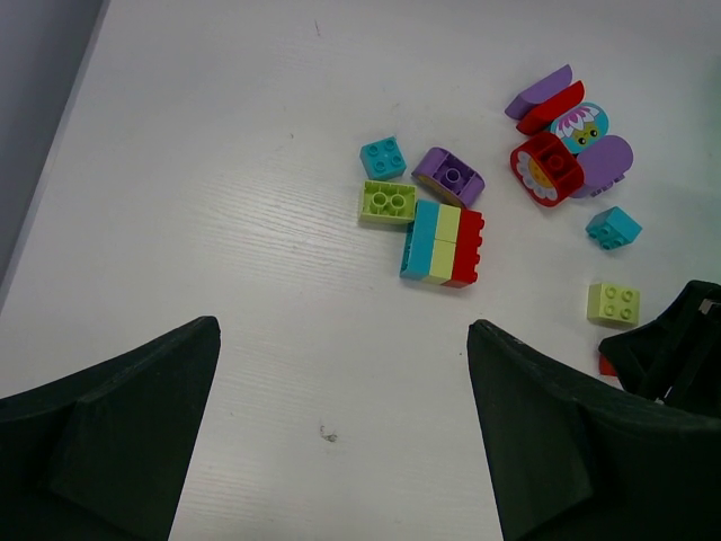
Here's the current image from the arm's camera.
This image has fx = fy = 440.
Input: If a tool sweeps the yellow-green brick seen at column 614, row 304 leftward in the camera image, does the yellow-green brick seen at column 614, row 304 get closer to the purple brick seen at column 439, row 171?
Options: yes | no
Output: yes
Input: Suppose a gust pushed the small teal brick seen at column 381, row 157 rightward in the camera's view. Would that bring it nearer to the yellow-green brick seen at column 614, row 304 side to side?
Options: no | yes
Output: yes
